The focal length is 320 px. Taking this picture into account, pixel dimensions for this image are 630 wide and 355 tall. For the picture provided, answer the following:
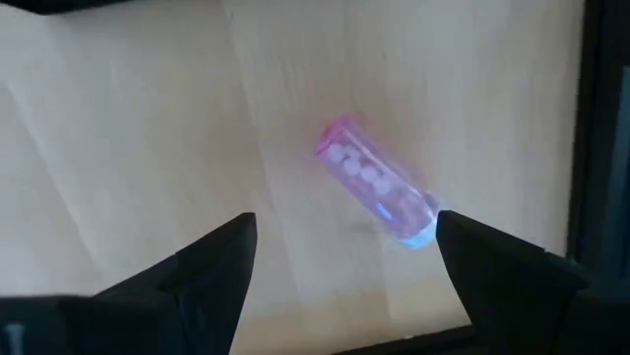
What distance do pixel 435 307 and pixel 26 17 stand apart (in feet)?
0.768

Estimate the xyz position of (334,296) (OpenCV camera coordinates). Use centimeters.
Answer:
(1.0, 6.6, 17.5)

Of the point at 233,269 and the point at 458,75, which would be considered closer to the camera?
the point at 233,269

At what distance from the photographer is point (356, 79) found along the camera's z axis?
5.44 inches

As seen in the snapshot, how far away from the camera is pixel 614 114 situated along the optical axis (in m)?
0.131

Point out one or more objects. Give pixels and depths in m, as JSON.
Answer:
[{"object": "pink bottle", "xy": [379, 187], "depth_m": 0.154}]

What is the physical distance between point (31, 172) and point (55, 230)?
0.030m

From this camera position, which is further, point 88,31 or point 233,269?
point 88,31

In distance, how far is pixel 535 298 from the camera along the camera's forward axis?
0.212 ft

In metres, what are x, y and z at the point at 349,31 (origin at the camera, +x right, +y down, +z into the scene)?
(0.014, -0.060, 0.132)

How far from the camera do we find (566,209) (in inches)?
6.44

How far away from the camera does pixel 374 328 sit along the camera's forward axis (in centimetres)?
18.4

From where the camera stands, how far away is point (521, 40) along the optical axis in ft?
0.445

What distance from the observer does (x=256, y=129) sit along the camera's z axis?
143mm

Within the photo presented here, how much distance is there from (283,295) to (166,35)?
0.136 meters

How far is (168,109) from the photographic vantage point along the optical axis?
13.8 cm

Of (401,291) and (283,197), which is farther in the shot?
(401,291)

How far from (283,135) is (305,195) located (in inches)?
1.22
